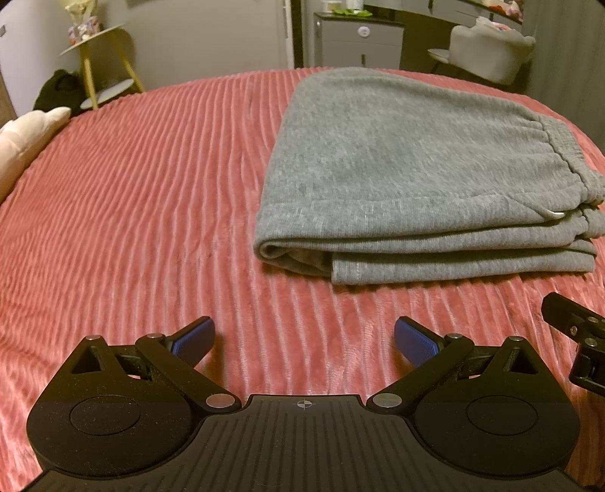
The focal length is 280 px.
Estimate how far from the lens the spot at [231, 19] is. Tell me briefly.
In camera coordinates, the spot at [231, 19] has a depth of 121.7 cm.
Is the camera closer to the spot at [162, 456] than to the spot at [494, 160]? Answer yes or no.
Yes
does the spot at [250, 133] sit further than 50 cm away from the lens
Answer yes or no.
No
